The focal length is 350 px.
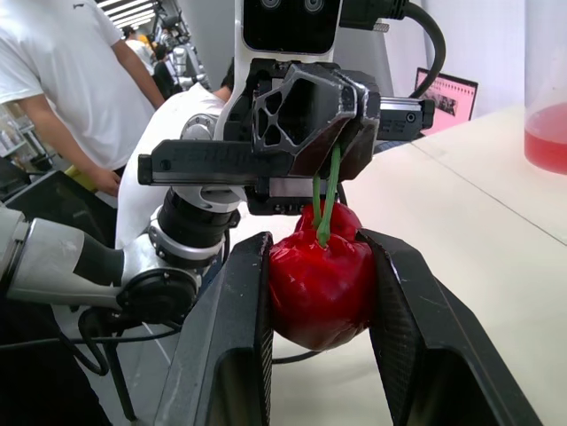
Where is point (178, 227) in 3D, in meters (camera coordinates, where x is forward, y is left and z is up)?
(0.278, 0.086, -0.011)

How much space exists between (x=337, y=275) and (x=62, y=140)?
4.202ft

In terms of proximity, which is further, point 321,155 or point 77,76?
point 77,76

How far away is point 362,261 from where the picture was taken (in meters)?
0.081

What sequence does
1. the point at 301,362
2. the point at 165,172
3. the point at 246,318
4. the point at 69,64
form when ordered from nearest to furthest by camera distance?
the point at 246,318
the point at 165,172
the point at 301,362
the point at 69,64

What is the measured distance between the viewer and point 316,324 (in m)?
0.076

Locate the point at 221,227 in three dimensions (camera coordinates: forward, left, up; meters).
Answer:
(0.293, 0.055, -0.011)

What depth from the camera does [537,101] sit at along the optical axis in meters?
0.455

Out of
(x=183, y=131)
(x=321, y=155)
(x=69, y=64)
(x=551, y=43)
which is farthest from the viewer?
(x=69, y=64)

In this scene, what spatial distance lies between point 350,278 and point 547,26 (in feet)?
1.636

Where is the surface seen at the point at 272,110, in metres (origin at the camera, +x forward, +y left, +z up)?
(0.096, 0.004, 0.029)

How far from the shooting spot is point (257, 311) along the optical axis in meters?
0.063

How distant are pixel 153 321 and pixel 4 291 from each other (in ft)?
0.375

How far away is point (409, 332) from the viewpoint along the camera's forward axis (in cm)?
6.1

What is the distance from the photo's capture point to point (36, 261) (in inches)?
9.93

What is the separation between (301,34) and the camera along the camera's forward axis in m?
0.143

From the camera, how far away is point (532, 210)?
423 mm

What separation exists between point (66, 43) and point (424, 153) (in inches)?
43.01

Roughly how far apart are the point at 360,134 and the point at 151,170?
0.259ft

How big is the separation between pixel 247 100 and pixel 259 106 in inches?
1.72

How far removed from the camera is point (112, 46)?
47.22 inches

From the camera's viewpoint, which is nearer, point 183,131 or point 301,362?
point 183,131

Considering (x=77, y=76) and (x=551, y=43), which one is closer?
(x=551, y=43)
